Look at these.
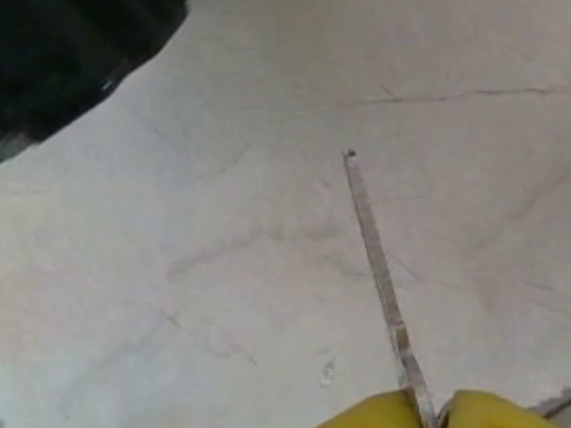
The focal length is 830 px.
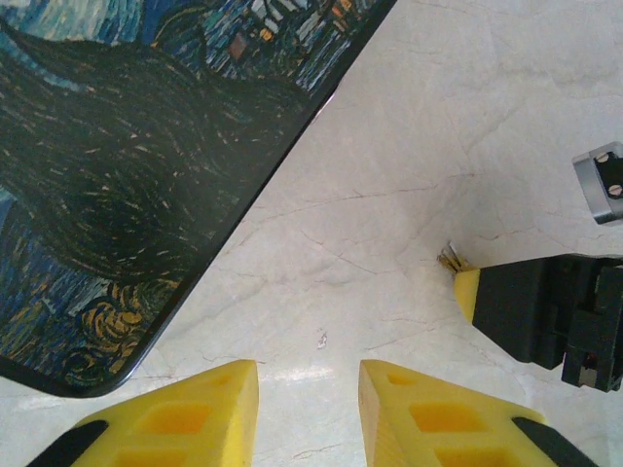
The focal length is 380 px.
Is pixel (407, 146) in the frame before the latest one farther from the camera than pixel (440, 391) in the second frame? Yes
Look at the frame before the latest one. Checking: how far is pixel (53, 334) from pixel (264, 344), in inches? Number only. 6.7
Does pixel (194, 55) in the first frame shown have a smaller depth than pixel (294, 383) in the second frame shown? No
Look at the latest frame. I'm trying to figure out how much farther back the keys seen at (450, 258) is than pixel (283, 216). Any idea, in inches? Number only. 2.2
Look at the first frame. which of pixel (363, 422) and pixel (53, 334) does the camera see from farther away pixel (53, 334)
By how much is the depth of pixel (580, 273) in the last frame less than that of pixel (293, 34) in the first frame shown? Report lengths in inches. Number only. 2.8
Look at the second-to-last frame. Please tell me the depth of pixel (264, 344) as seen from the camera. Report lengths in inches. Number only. 11.6
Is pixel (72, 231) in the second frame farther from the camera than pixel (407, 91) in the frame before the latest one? No
